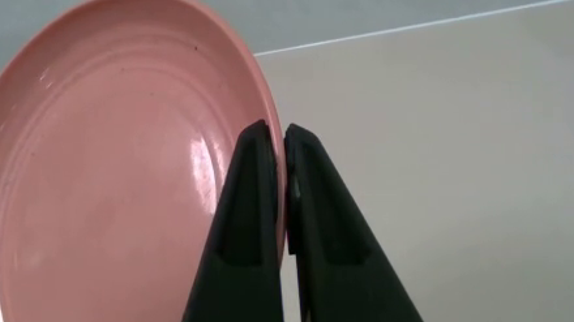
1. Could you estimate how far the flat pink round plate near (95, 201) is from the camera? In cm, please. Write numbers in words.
sixteen centimetres
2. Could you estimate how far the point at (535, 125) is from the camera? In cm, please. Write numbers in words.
forty-one centimetres
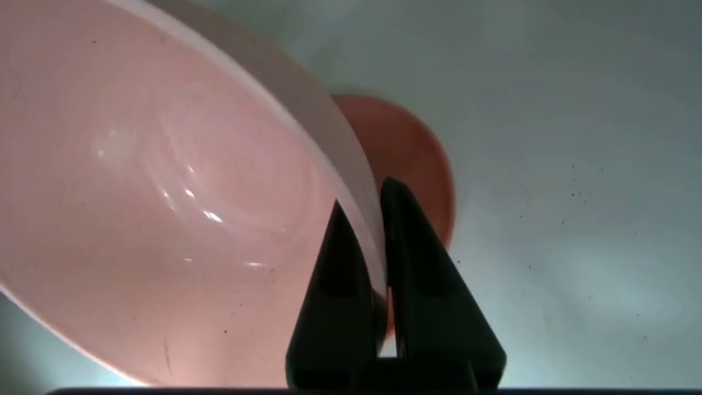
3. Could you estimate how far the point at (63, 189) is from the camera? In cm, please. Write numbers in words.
thirteen centimetres
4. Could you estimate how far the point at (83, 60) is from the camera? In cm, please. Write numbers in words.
eleven centimetres
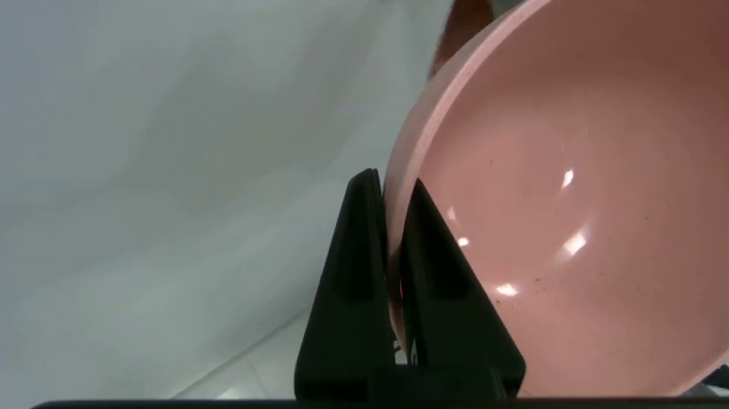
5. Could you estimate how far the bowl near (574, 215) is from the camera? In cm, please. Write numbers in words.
eighteen centimetres
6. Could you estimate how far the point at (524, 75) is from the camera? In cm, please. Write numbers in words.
fourteen centimetres
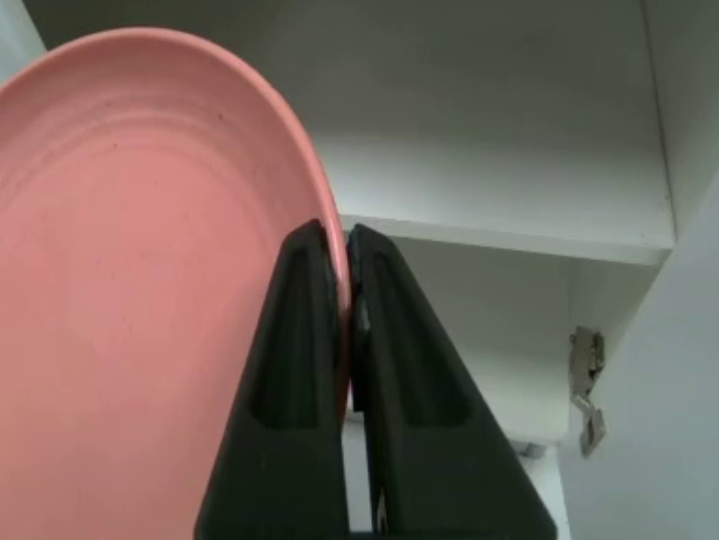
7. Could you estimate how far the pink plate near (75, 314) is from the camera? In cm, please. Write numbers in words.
fifteen centimetres
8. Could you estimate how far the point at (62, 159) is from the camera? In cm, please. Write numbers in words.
sixteen centimetres
